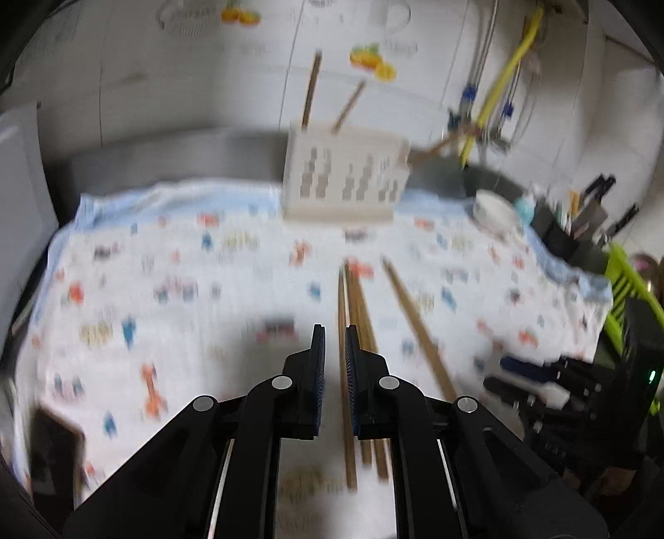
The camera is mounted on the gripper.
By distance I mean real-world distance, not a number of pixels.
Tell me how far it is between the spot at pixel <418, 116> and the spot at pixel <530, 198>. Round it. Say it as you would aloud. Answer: thirty-seven centimetres
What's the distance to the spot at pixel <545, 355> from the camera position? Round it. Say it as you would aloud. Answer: twenty-seven centimetres
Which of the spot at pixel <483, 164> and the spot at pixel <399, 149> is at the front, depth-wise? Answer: the spot at pixel <399, 149>
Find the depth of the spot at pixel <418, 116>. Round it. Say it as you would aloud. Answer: forty-five centimetres
